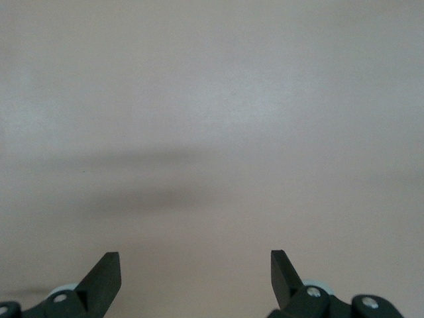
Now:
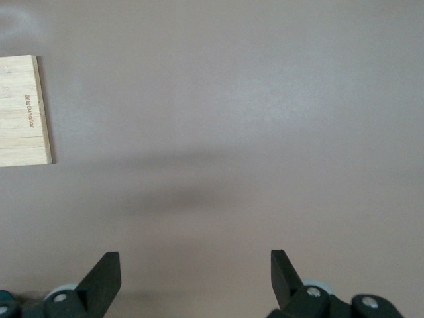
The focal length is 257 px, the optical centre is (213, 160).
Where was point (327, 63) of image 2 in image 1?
[286, 70]
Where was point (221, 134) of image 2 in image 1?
[181, 135]
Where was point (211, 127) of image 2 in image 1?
[171, 128]
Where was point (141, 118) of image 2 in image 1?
[96, 116]
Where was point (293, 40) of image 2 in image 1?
[255, 45]
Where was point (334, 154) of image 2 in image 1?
[290, 158]
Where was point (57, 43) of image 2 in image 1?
[0, 27]
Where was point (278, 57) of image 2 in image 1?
[239, 61]
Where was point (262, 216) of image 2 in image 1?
[220, 219]
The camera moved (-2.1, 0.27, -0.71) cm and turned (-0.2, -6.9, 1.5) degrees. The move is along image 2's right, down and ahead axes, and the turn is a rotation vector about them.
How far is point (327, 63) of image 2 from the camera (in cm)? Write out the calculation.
Same point in image 1: (286, 70)
Lens distortion: small
Without the rotation = (286, 70) rotated by (0.2, 6.9, -1.5) degrees = (318, 63)
Parallax in x = 318 - 327 = -9 px, too small to triangulate
Estimated depth ≈ 51.6 cm
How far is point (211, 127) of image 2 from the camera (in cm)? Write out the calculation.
Same point in image 1: (171, 128)
Lens distortion: small
Without the rotation = (171, 128) rotated by (0.2, 6.9, -1.5) degrees = (201, 128)
Parallax in x = 201 - 211 = -10 px
Pixels from centre = 201 - 213 = -12 px
Depth = (focal length · move right - pixels from centre · move ahead) / parallax = (257 · (-2.1) - (-12) · (-0.71)) / (-10) = (-539.7 - 8.52) / (-10) = -548.22 / (-10) = 54.8 cm
